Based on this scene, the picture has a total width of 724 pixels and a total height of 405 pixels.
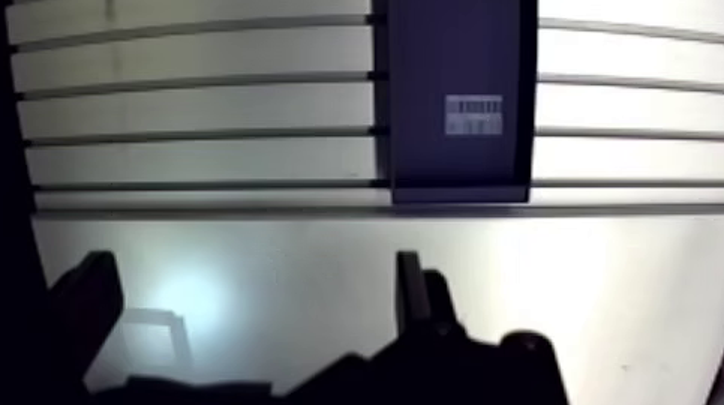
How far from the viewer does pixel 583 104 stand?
49.8cm

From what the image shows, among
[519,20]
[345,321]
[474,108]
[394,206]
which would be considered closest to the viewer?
[519,20]

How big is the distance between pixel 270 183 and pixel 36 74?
0.873 feet

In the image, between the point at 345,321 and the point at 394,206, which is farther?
the point at 345,321

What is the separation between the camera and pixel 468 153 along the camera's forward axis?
0.512 m

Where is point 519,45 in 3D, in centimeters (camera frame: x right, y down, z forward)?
(13.7, -13.6, 47.4)

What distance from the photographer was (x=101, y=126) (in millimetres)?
517

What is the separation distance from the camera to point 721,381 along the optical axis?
1.995 feet

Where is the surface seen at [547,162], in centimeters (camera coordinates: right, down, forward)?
(17.4, -3.7, 52.0)

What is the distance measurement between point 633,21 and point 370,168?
0.283 meters

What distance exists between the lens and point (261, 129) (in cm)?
51.9

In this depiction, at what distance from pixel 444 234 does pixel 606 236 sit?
165 mm

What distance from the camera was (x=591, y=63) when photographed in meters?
0.484

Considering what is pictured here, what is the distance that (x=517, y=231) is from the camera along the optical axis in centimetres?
53.5

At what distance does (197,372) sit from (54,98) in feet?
1.094

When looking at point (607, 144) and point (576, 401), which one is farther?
point (576, 401)

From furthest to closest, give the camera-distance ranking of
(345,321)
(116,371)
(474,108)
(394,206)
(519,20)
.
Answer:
(116,371), (345,321), (394,206), (474,108), (519,20)

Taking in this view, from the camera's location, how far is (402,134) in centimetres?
50.7

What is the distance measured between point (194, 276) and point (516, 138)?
1.115ft

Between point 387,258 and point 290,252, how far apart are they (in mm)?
93

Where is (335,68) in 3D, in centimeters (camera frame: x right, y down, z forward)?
(-2.3, -11.7, 49.3)

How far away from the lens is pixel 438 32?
1.554 ft
